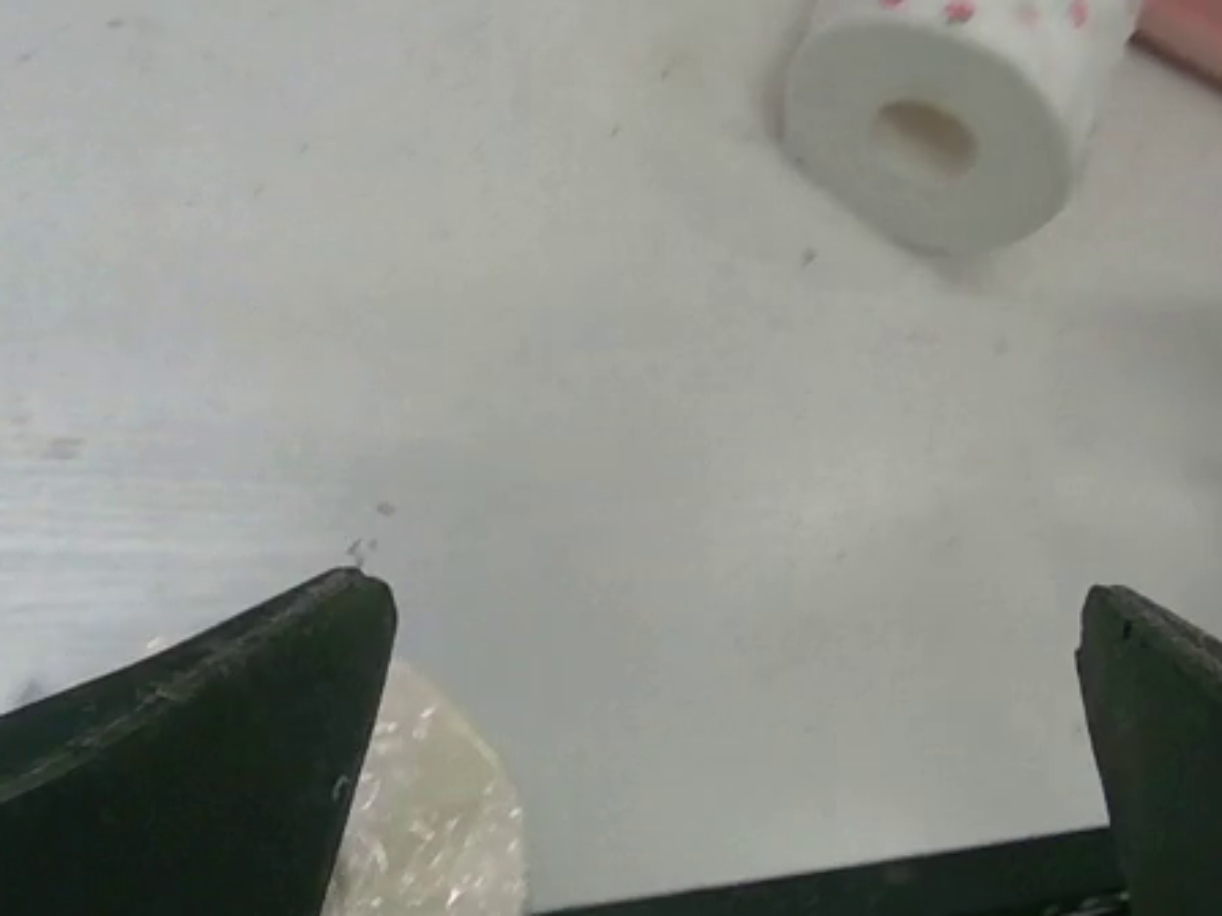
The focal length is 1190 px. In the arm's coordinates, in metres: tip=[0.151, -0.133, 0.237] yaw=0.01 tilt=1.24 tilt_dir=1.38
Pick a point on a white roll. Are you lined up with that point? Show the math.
White roll: pixel (952, 66)
Going straight down, the gripper lands at: (352, 707)
Error right in the image ≈ 0.147 m
Error up in the image ≈ 0.205 m
Image right, in the arm's axes = (cos(yaw), sin(yaw)) = (cos(0.01), sin(0.01)) = (1.000, 0.010)
Image up, in the arm's axes = (-sin(yaw), cos(yaw)) = (-0.010, 1.000)
Move = error right × image right + error up × image up = 0.147 × (1.000, 0.010) + 0.205 × (-0.010, 1.000) = (0.145, 0.206) m
Goal = tip + move = (0.151, -0.133) + (0.145, 0.206) = (0.296, 0.073) m
Distance to move = √(0.145² + 0.206²) = 0.252 m
Lined up (within 0.02 m)? 0.252 ≥ 0.02, so no
